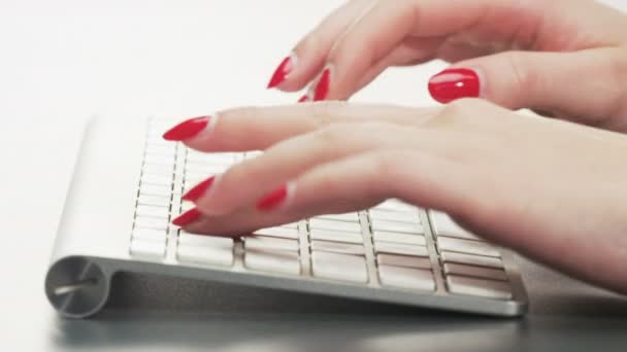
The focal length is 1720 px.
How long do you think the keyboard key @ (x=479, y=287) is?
I'd put the keyboard key @ (x=479, y=287) at 1.6 cm.
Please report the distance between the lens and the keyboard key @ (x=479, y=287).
Around 43.6 cm.
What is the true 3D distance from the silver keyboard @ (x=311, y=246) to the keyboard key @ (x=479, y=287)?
Somewhere around 4.4 cm.
